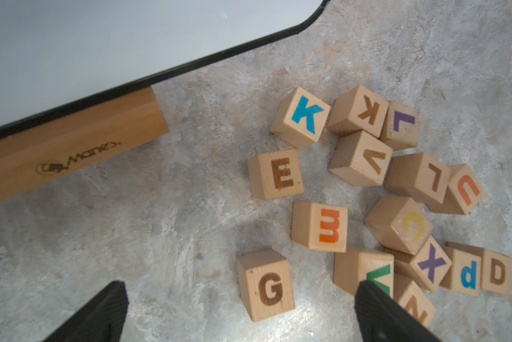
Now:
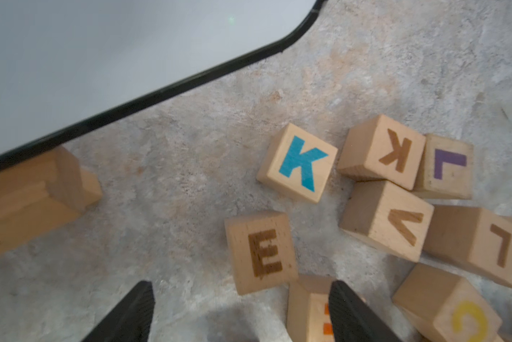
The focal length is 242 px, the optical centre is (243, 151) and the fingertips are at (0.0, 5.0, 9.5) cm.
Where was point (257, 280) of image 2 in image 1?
[277, 191]
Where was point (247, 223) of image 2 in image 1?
[270, 152]
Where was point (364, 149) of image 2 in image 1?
[348, 108]
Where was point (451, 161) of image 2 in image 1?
[405, 120]
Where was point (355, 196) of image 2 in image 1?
[339, 146]
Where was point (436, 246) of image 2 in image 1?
[394, 183]
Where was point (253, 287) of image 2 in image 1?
[274, 195]
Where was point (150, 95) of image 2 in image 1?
[215, 55]
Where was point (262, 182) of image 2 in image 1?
[274, 132]
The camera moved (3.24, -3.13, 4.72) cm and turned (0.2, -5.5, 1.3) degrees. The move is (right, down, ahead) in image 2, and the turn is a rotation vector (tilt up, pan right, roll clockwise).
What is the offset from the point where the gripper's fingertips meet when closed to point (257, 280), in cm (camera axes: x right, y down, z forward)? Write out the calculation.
In image 1: (277, 191)
Lens distortion: small
Without the rotation = (277, 191) rotated by (-0.2, 5.5, -1.3) degrees = (302, 192)
Parallax in y = 192 - 280 = -88 px
Pixels from centre = 192 - 151 = 41 px
Depth = (focal length × move down - pixels from centre × move ahead) / parallax = (242 × (-3.13) - 41 × 4.72) / (-88) = (-757.46 - 193.52) / (-88) = -950.98 / (-88) = 10.8 cm
Right of the camera ≈ 0.6 cm
Down from the camera ≈ 5.4 cm
From the fingertips = (right, down, depth) - fingertips = (0.6, 5.4, 10.8) - (0.0, 5.0, 9.5) = (0.6, 0.4, 1.3) cm
Is that point where the fingertips would close? maybe
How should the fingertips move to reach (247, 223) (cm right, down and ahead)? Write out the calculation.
In image 1: (270, 152)
Lens distortion: small
Without the rotation = (270, 152) rotated by (-0.2, 5.5, -1.3) degrees = (294, 152)
Parallax in y = 152 - 223 = -71 px
Pixels from centre = 152 - 151 = 1 px
Depth = (focal length × move down - pixels from centre × move ahead) / parallax = (242 × (-3.13) - 1 × 4.72) / (-71) = (-757.46 - 4.72) / (-71) = -762.18 / (-71) = 10.7 cm
Right of the camera ≈ 0.2 cm
Down from the camera ≈ 3.0 cm
From the fingertips = (right, down, depth) - fingertips = (0.2, 3.0, 10.7) - (0.0, 5.0, 9.5) = (0.2, -2.0, 1.2) cm
Is that point where the fingertips would close? no
